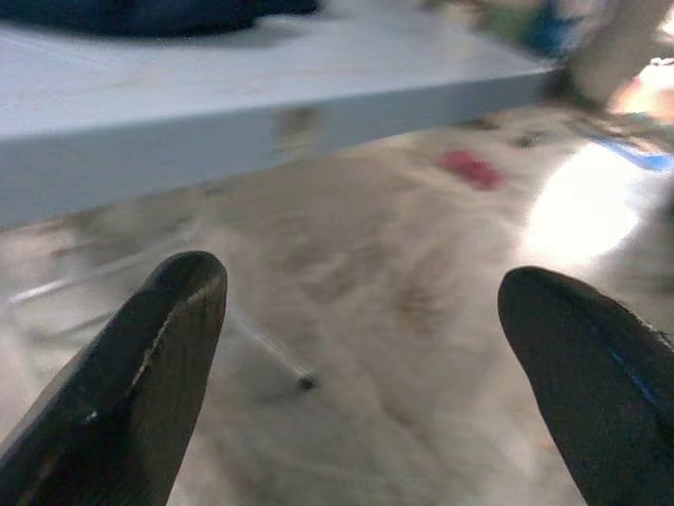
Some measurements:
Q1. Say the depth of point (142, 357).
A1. 6cm

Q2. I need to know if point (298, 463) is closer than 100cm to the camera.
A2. Yes

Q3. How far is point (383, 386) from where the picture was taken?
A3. 95cm

